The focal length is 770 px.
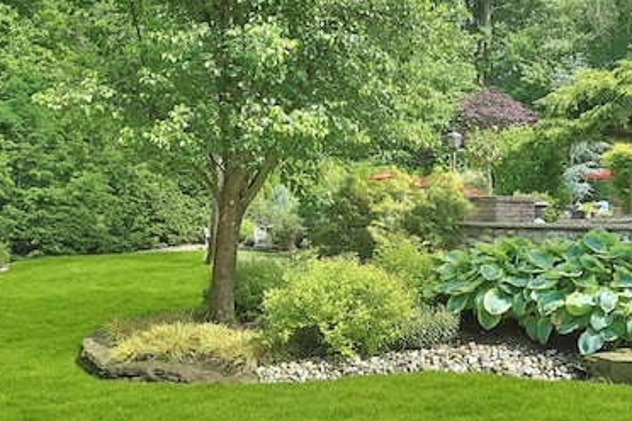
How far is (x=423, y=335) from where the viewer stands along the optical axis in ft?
22.6

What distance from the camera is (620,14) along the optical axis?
74.5ft

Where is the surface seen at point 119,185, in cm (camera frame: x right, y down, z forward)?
(-454, -59, 1821)

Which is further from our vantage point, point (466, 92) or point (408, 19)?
point (466, 92)

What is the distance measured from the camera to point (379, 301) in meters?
6.84

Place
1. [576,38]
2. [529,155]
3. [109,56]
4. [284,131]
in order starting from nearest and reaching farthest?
[284,131] → [109,56] → [529,155] → [576,38]

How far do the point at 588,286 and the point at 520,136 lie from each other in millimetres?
8332

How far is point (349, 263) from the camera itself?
7.31 metres

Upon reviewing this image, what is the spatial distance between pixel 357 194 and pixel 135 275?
5416mm

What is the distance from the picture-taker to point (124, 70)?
25.6 feet

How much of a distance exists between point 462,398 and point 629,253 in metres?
2.31

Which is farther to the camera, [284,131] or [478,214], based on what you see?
[478,214]

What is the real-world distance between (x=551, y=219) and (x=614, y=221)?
170cm

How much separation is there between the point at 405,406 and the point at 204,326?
2508 millimetres

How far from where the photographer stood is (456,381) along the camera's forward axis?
5.92 meters

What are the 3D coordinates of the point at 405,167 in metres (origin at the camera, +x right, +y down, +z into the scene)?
(2.48, -1.20, 21.11)

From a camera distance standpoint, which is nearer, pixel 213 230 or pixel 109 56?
pixel 109 56

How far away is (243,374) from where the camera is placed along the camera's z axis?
21.3ft

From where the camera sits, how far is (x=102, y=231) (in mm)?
17737

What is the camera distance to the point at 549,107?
12666 millimetres

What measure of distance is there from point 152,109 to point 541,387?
4.46 metres

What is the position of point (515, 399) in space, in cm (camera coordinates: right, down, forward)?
(140, 133, 538)

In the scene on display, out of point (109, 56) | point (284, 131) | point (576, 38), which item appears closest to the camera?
point (284, 131)
